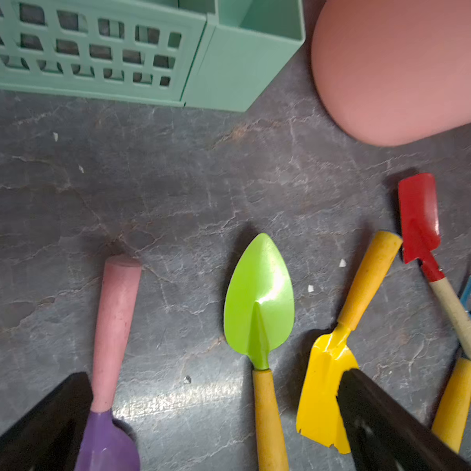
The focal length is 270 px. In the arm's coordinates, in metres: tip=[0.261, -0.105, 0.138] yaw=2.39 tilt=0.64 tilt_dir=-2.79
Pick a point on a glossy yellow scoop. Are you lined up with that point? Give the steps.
Glossy yellow scoop: pixel (331, 357)
Spot straight below the gripper: (163, 313)
Gap right in the image: about 0.167 m
Gap up in the image: about -0.050 m
Image right, in the arm's axes = (cos(yaw), sin(yaw)) = (cos(2.39), sin(2.39)) = (-0.731, 0.683)
Image up, in the arm's axes = (-sin(yaw), cos(yaw)) = (-0.683, -0.731)
Move = gap right * image right + gap up * image up = 0.167 * (-0.731, 0.683) + (-0.050) * (-0.683, -0.731) = (-0.088, 0.151) m
New position = tip + move = (0.261, -0.105) + (-0.088, 0.151) = (0.173, 0.046) m
Distance to move = sqrt((-0.088)^2 + 0.151^2) = 0.175 m
Lined up (within 0.02 m)? 0.175 >= 0.02, so no
